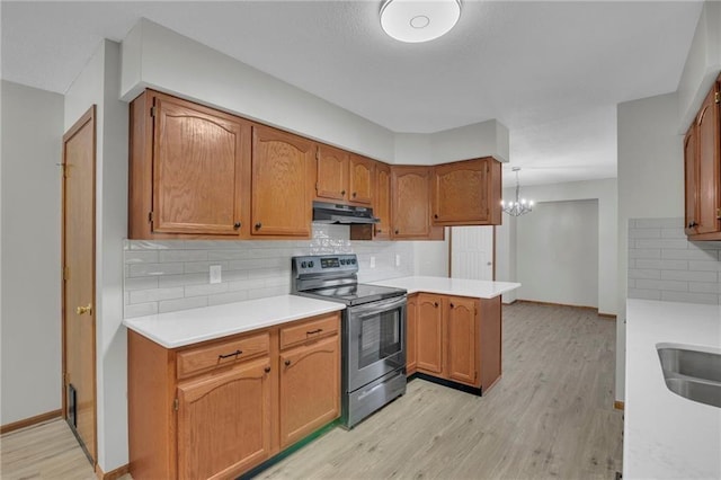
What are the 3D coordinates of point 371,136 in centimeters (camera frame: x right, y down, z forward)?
(10, -97, 329)

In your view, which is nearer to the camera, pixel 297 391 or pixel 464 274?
pixel 297 391

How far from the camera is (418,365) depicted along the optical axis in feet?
11.1

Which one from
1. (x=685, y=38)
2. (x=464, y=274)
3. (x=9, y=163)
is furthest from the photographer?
(x=464, y=274)

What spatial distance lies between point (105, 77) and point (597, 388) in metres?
4.40

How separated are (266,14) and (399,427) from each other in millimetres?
2701

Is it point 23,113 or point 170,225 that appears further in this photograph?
point 23,113

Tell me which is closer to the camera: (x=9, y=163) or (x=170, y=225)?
(x=170, y=225)

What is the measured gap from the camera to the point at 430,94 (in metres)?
2.66

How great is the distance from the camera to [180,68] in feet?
6.24

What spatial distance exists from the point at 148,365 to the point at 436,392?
232 cm

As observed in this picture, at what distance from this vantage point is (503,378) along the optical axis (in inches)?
135

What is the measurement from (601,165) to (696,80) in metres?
3.73

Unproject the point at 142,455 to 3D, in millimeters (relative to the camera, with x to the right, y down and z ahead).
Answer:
(-1163, 1151, 1863)

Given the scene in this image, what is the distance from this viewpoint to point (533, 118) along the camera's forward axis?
315 centimetres

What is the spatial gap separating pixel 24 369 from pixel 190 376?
175cm

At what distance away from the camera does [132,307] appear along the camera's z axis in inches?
78.4

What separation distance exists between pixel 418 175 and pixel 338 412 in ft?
7.82

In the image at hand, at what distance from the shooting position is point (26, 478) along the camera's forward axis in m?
2.01

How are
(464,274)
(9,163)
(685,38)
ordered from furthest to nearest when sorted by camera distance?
1. (464,274)
2. (9,163)
3. (685,38)

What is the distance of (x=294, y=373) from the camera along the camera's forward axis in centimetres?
217

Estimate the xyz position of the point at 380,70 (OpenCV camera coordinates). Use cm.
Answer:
(13, -111, 229)

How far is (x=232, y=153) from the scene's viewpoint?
85.6 inches
